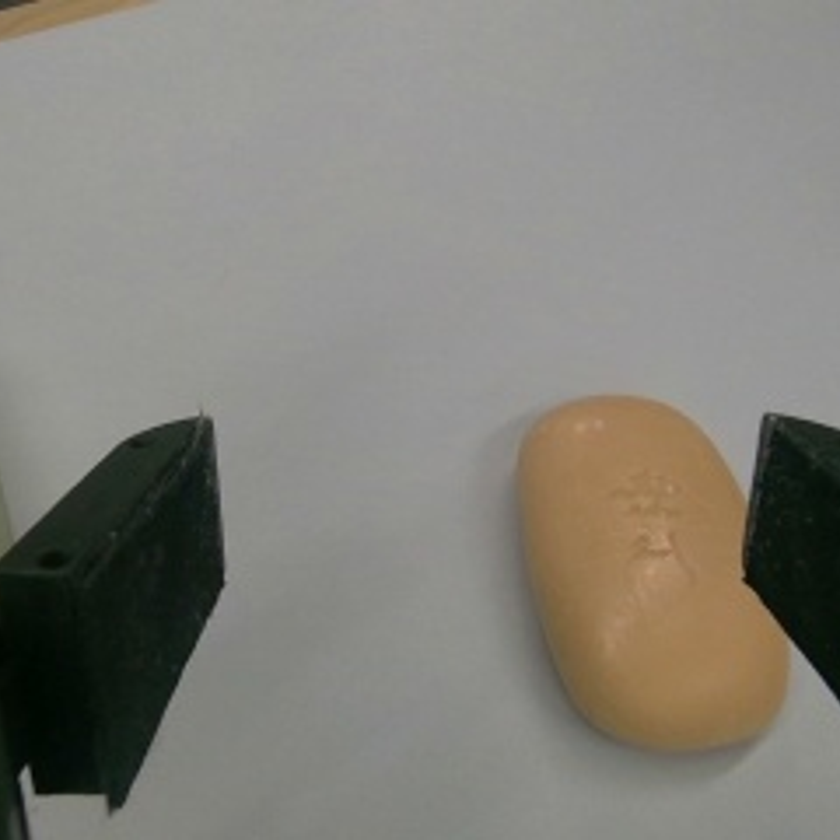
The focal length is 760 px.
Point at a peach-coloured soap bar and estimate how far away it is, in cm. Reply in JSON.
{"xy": [666, 638], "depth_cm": 16.4}
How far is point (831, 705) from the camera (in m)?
0.18
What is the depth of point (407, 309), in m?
0.25
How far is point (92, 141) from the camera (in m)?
0.30
